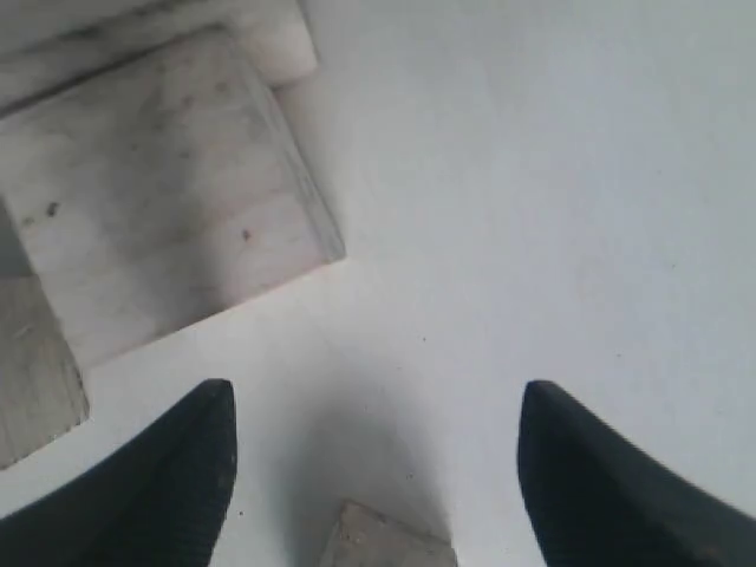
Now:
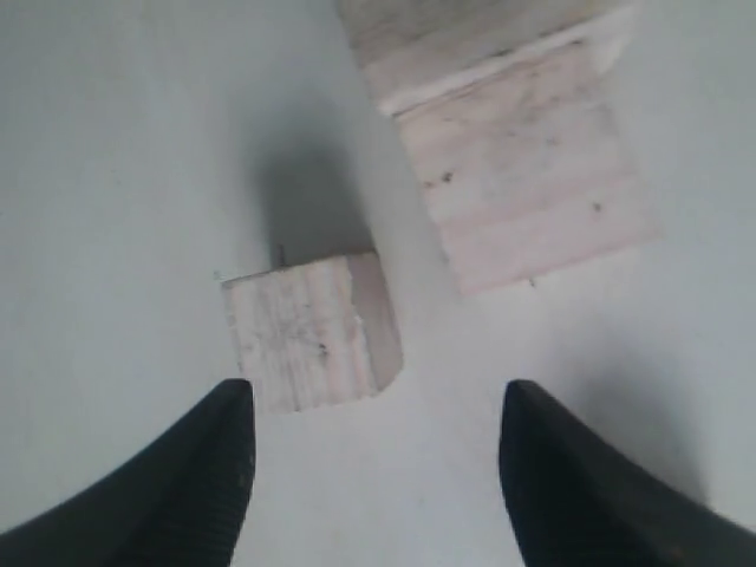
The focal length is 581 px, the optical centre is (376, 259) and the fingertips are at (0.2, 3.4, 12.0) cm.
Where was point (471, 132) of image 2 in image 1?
[81, 147]
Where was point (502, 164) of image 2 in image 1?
[123, 188]
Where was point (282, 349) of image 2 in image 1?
out of view
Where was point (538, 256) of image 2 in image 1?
[177, 307]
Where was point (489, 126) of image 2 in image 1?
[104, 138]
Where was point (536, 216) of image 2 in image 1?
[173, 254]
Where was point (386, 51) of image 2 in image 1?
out of view
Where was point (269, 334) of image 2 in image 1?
out of view
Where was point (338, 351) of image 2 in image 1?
out of view
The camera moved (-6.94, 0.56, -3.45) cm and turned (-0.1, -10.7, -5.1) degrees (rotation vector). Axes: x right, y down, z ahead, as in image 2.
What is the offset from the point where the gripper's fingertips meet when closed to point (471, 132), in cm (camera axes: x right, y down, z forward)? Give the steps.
Match in image 1: (81, 147)
Lens distortion: small
Without the rotation = (81, 147) rotated by (0.1, 10.7, 5.1) degrees = (217, 134)
Shift in x = 217 - 471 = -254 px
Pixels from centre = 217 - 376 = -159 px
Depth = (focal length * move right - pixels from centre * move ahead) / shift = (581 * (-6.94) - (-159) * (-3.45)) / (-254) = (-4032.14 - 548.55) / (-254) = -4580.69 / (-254) = 18.0 cm
Right of the camera = (x - centre x) * depth / focal length = (471 - 376) * 18.0 / 581 = 2.9 cm
Down from the camera = (y - centre y) * depth / focal length = (132 - 259) * 18.0 / 581 = -3.9 cm
From the fingertips = (right, down, depth) - fingertips = (2.9, -3.9, 18.0) - (0.2, 3.4, 12.0) = (2.7, -7.3, 6.0) cm
Would the fingertips close on that exact spot? no
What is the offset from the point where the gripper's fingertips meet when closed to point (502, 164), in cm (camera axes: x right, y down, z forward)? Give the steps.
Match in image 1: (123, 188)
Lens distortion: small
Without the rotation = (123, 188) rotated by (0.1, 10.7, 5.1) degrees = (250, 175)
Shift in x = 250 - 502 = -252 px
Pixels from centre = 250 - 376 = -126 px
Depth = (focal length * move right - pixels from centre * move ahead) / shift = (581 * (-6.94) - (-126) * (-3.45)) / (-252) = (-4032.14 - 434.7) / (-252) = -4466.84 / (-252) = 17.7 cm
Right of the camera = (x - centre x) * depth / focal length = (502 - 376) * 17.7 / 581 = 3.8 cm
Down from the camera = (y - centre y) * depth / focal length = (164 - 259) * 17.7 / 581 = -2.9 cm
From the fingertips = (right, down, depth) - fingertips = (3.8, -2.9, 17.7) - (0.2, 3.4, 12.0) = (3.6, -6.3, 5.7) cm
Would the fingertips close on that exact spot? no
